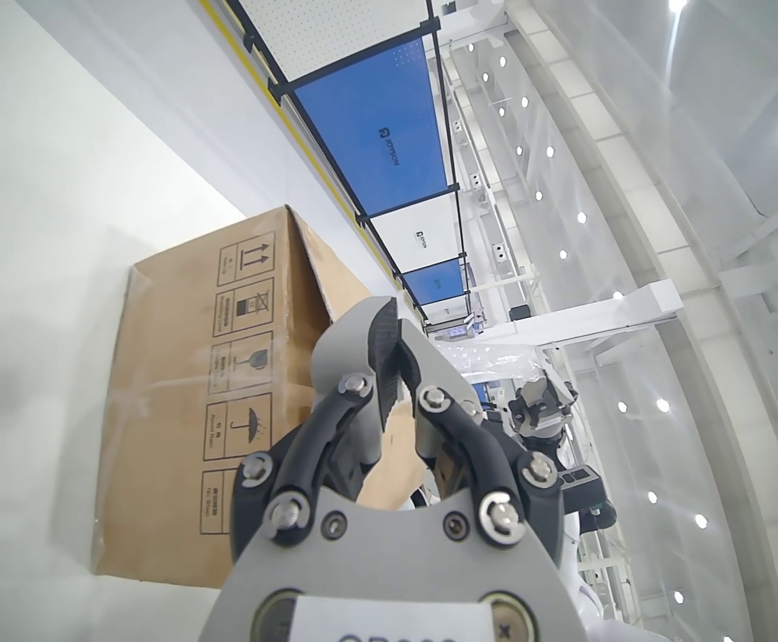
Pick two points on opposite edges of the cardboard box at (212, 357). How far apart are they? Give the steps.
Actual size ≈ 26.5 cm
Opposite edges: (105, 573), (287, 208)
Size in pixels = √((287 - 105)² + (573 - 208)²) = 408 px
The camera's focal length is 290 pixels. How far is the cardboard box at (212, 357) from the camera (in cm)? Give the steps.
Distance from the camera = focal length × actual size / size in pixels = 290 × 26.5 / 408 = 18.8 cm
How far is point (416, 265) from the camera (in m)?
4.542
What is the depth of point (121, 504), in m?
0.170
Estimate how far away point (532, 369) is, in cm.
34.0
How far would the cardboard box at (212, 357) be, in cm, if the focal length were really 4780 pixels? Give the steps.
Distance from the camera = focal length × actual size / size in pixels = 4780 × 26.5 / 408 = 310.5 cm
